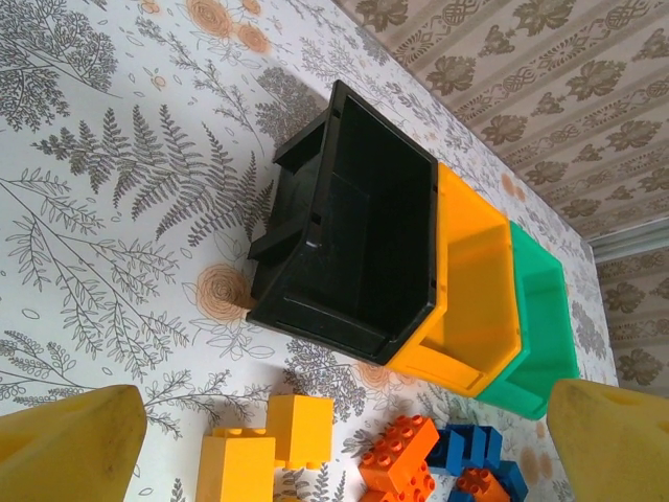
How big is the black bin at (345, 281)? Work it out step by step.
True size ≈ 18.1 cm
Edge pixels: (323, 343), (385, 118)
Apparent size = √((385 - 323)² + (343 - 118)²) = 233 px
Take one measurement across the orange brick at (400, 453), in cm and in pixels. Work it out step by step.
True size ≈ 3.3 cm
Edge pixels: (383, 439), (419, 469)
Apparent size = √((419 - 383)² + (469 - 439)²) = 47 px
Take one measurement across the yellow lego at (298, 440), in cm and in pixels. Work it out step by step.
True size ≈ 4.2 cm
Edge pixels: (297, 468), (301, 396)
Apparent size = √((301 - 297)² + (468 - 396)²) = 72 px
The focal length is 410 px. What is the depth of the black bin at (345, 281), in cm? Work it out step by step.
Distance = focal length · true size / apparent size = 410 · 18.1 / 233 = 31.8 cm
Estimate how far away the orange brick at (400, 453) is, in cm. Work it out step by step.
Distance = focal length · true size / apparent size = 410 · 3.3 / 47 = 28.8 cm
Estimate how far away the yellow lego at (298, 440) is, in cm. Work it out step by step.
Distance = focal length · true size / apparent size = 410 · 4.2 / 72 = 23.9 cm
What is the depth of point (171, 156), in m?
0.282
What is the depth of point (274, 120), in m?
0.356
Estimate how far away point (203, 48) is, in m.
0.327
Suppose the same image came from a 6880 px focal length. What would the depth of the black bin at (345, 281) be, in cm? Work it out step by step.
Distance = focal length · true size / apparent size = 6880 · 18.1 / 233 = 534.5 cm
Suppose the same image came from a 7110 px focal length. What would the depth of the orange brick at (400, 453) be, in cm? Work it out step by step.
Distance = focal length · true size / apparent size = 7110 · 3.3 / 47 = 499.2 cm
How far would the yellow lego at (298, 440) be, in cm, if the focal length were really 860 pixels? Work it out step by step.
Distance = focal length · true size / apparent size = 860 · 4.2 / 72 = 50.2 cm
